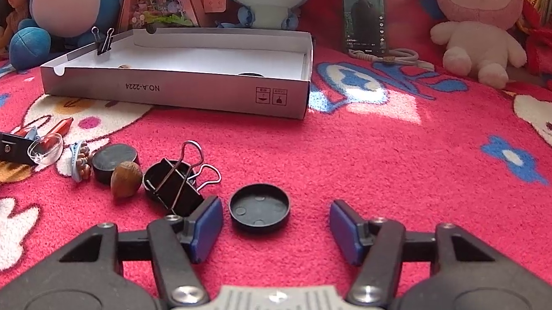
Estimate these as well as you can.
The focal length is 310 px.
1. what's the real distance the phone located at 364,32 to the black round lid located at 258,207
16.6 in
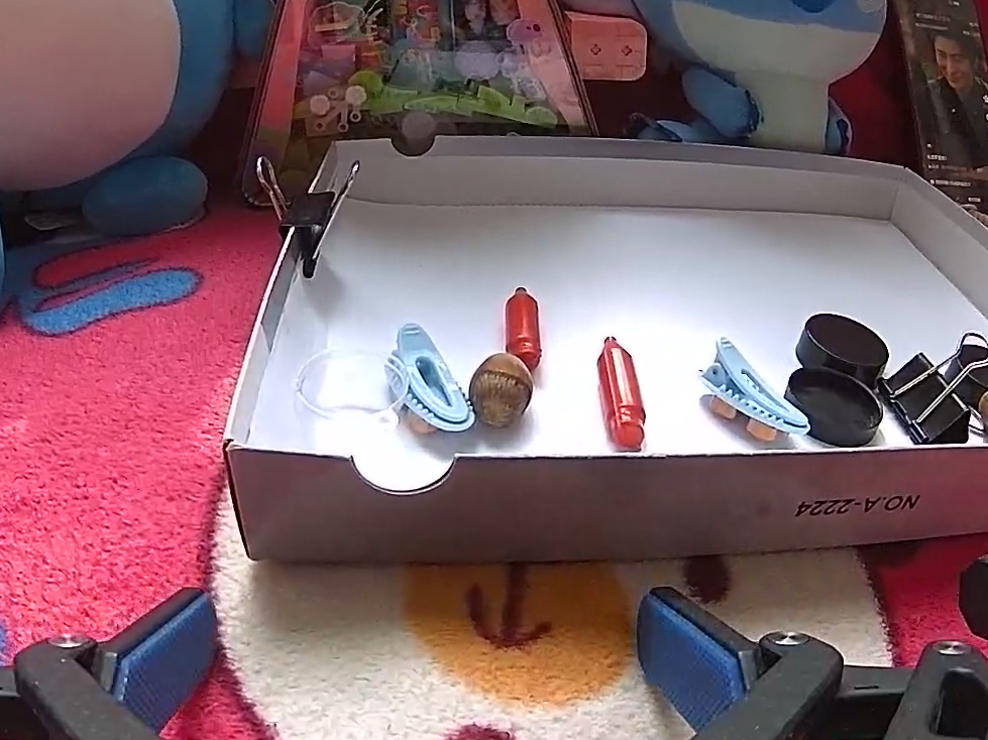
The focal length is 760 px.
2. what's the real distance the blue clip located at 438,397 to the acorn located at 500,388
0.7 in
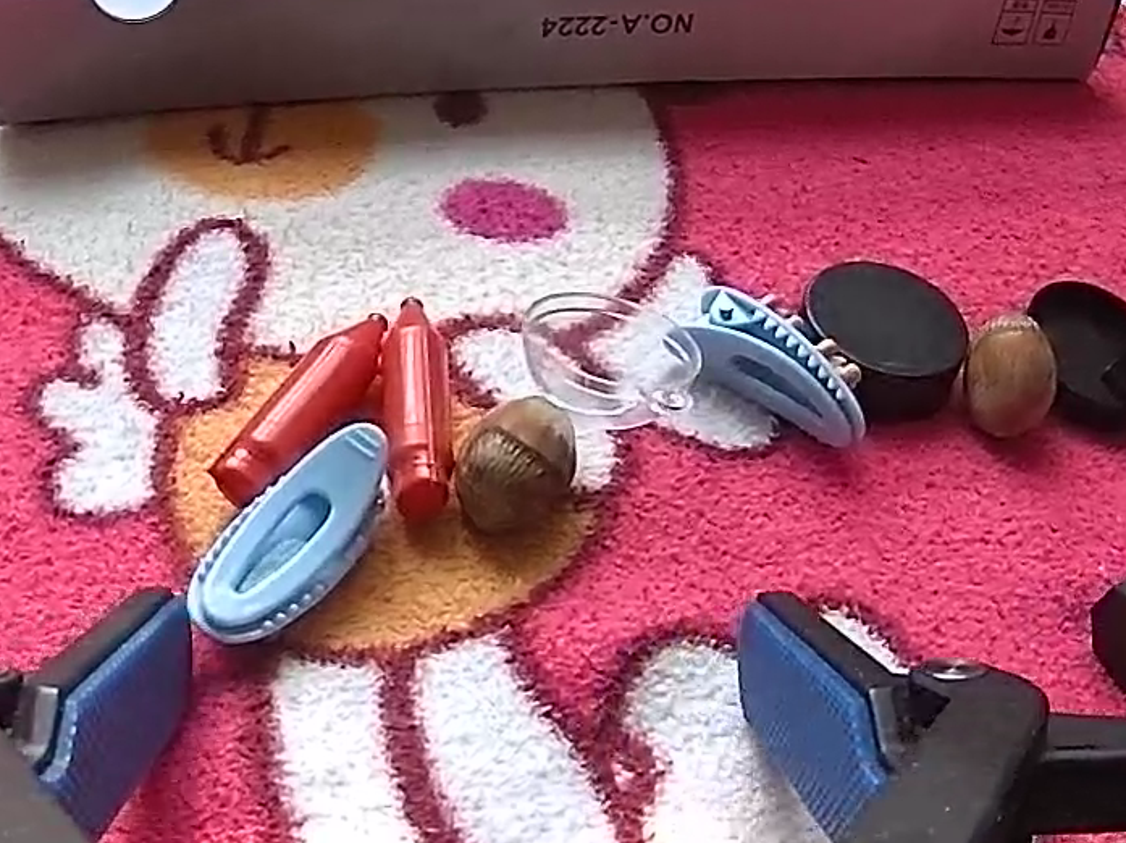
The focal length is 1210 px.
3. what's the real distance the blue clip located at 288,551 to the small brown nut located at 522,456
1.5 in
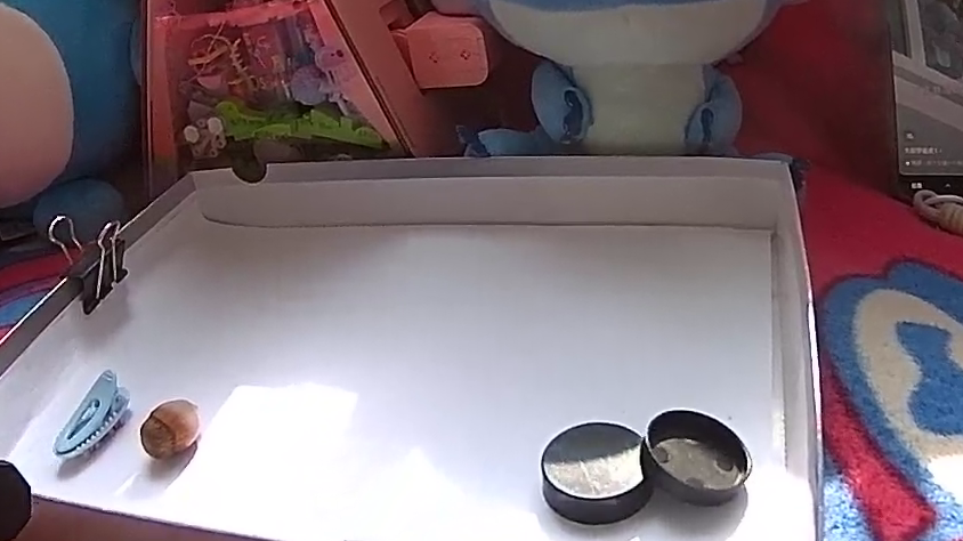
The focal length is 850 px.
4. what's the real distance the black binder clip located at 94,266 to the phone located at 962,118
16.3 in
